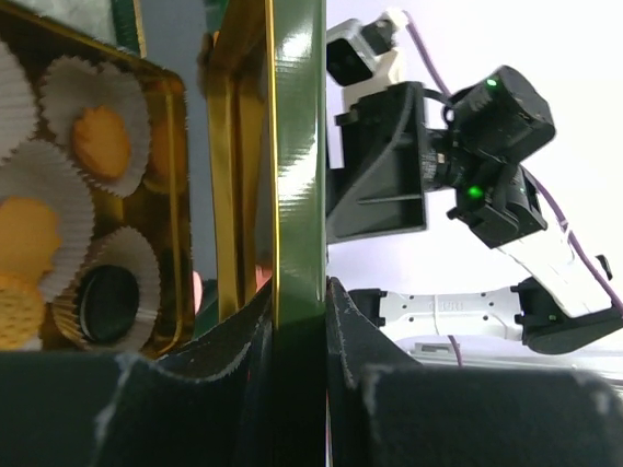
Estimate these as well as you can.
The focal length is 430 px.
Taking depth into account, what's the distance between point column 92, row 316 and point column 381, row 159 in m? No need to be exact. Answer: It comes to 0.19 metres.
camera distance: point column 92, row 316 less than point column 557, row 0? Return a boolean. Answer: True
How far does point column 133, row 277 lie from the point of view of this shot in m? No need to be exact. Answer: 0.27 metres, roughly.
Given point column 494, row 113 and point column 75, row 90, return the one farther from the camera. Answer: Point column 494, row 113 is deeper.
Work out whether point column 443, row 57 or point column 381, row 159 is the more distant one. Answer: Point column 443, row 57 is the farther one.
